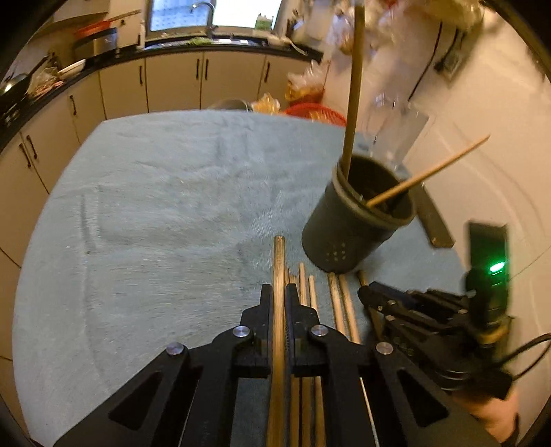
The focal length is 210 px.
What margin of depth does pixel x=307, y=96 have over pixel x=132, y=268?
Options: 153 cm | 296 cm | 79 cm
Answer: 79 cm
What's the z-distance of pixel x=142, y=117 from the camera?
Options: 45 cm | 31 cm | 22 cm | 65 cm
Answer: 31 cm
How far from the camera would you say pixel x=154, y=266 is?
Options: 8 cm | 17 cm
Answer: 17 cm
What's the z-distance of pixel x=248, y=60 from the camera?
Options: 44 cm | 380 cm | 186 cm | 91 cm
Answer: 91 cm
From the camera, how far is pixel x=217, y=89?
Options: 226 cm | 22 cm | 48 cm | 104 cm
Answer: 104 cm
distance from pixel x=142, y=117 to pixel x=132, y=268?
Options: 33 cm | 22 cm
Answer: 33 cm
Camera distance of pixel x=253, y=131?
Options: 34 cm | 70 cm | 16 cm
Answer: 34 cm
